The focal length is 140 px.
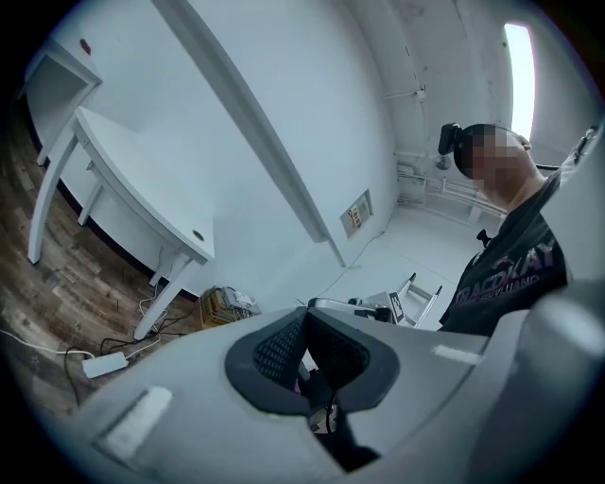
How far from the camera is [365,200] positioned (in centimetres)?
170.5

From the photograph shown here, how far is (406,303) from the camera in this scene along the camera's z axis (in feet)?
4.602

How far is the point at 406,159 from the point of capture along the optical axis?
5.325 ft

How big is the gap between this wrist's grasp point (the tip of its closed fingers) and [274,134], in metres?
1.091

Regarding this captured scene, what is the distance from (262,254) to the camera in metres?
1.308

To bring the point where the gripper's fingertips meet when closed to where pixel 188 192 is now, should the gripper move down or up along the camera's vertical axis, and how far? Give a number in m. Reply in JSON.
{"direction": "up", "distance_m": 0.364}

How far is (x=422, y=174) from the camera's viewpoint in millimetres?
1595

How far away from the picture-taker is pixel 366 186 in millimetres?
1576

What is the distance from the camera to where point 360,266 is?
196.5cm

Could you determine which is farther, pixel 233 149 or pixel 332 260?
pixel 332 260

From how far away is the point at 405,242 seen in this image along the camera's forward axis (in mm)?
1894

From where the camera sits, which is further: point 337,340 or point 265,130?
point 265,130

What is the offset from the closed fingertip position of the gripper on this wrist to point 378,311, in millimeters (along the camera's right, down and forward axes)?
(101, 54, 74)

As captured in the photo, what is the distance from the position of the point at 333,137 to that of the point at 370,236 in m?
1.496

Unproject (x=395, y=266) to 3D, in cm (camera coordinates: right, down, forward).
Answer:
(124.8, 38.0, 175.7)

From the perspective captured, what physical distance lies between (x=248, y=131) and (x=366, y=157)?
1224mm

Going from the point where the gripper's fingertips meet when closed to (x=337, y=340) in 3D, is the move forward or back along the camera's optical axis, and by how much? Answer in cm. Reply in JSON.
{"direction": "back", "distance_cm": 3.7}

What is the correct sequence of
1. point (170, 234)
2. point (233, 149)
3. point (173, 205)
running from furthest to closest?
point (233, 149) > point (173, 205) > point (170, 234)

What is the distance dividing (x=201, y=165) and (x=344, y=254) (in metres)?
1.741

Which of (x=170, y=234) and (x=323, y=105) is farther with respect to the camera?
(x=323, y=105)

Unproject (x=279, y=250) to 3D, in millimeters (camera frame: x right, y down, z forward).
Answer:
(-248, 114, 1397)

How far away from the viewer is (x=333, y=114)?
98.6 cm

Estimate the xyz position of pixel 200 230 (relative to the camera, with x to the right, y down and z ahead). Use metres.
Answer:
(-0.482, -0.039, 0.583)

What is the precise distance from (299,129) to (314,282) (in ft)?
5.484

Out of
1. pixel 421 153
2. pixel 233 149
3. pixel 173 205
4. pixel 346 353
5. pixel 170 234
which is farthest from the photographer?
pixel 421 153

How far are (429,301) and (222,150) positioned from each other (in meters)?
2.419

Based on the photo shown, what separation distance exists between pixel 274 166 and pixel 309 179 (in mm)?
296
